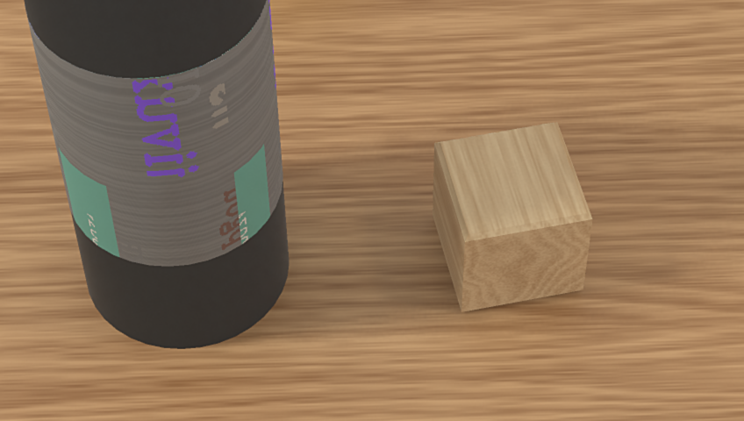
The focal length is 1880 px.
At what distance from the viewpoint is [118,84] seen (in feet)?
1.471

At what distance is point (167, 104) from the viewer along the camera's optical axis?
1.491ft

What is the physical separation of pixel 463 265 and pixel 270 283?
56 millimetres

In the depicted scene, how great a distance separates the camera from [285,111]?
59.2 centimetres

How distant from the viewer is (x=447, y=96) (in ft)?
1.952

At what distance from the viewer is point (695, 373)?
53.0cm

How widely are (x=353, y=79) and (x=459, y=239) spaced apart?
96mm

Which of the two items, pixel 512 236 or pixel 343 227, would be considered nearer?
pixel 512 236

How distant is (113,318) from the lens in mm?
537

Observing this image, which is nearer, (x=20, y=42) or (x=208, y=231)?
(x=208, y=231)

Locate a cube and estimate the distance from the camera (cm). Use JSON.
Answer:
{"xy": [511, 216], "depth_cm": 51.9}

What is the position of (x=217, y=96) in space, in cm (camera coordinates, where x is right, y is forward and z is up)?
(-3.8, 46.0, 2.8)

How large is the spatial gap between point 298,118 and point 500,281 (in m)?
0.095

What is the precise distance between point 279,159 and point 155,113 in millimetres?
62

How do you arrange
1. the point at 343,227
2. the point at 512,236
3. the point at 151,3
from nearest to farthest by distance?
the point at 151,3 < the point at 512,236 < the point at 343,227

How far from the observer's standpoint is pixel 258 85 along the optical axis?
0.473 meters

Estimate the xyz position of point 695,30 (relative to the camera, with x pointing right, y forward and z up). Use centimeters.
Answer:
(10.5, 61.1, 5.9)

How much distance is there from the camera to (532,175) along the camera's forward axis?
0.528 m
